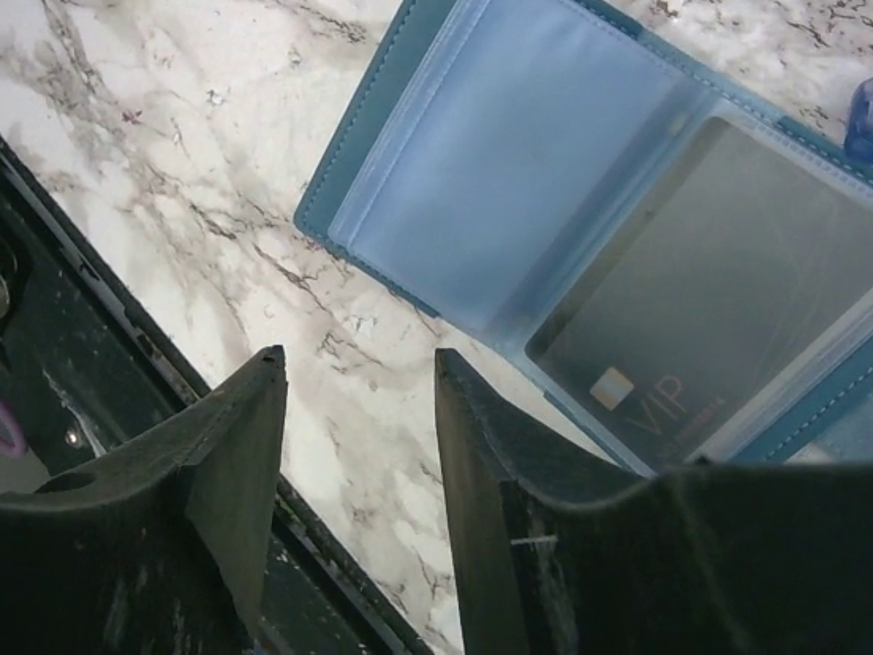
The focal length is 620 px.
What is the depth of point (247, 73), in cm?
24.8
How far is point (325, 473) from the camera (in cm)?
26.2
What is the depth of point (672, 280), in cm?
16.6
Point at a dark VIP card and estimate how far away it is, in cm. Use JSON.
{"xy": [710, 309], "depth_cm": 16.2}
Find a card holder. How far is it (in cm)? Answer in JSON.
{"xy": [505, 165], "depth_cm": 17.8}
